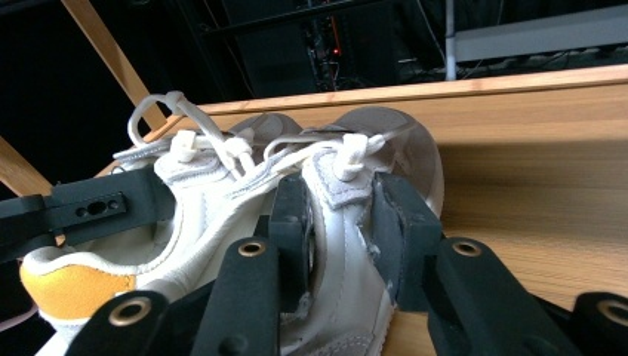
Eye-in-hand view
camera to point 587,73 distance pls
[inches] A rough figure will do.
9

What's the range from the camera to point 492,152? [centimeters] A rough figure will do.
19

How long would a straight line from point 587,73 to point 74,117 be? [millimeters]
1189

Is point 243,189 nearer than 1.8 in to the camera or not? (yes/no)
No.

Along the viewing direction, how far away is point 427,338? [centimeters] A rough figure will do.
12

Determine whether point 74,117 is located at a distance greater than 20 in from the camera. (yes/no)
Yes.

